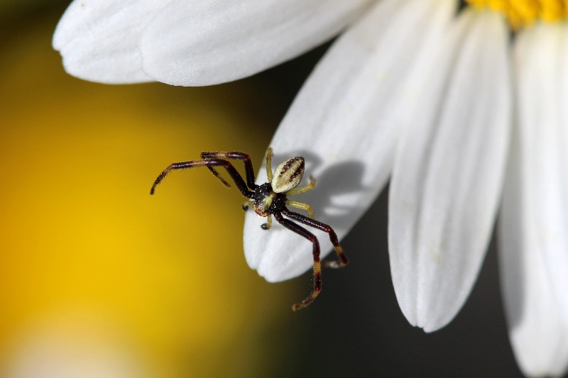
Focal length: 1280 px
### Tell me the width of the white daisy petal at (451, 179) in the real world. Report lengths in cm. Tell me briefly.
In reality, the white daisy petal at (451, 179) is 0.5 cm wide.

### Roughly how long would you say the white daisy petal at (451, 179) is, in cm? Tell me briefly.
The estimate for the length of the white daisy petal at (451, 179) is 1.6 cm.

